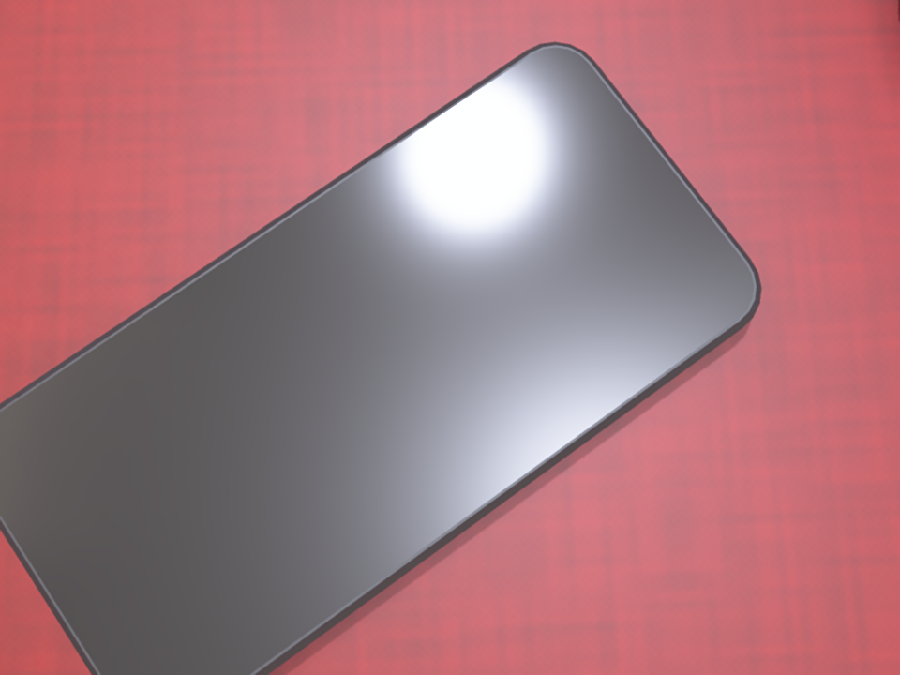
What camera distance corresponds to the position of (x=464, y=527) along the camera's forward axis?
0.630ft

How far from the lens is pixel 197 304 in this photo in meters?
0.198

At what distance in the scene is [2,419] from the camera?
0.194 metres

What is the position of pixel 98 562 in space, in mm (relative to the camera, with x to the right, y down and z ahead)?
(-65, 42, 189)

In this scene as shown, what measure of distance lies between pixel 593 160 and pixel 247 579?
0.344ft

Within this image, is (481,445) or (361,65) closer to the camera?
(481,445)

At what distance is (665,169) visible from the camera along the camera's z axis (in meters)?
0.204

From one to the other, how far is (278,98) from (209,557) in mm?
95

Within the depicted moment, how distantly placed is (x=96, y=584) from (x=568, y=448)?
0.091m

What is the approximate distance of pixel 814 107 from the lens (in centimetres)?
21.5

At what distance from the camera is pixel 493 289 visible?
7.84 inches

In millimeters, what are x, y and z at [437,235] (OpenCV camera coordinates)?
(-2, -20, 201)

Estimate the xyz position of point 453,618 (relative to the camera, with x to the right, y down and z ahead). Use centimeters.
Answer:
(0.1, 5.4, 19.6)

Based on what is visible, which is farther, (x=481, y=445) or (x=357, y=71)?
(x=357, y=71)

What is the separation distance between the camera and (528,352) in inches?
7.76

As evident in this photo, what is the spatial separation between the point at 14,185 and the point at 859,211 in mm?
174

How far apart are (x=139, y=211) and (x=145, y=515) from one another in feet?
0.205

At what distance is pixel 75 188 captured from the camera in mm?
211

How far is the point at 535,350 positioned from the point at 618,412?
2.0cm

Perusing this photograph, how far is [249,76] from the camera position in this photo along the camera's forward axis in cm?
21.5
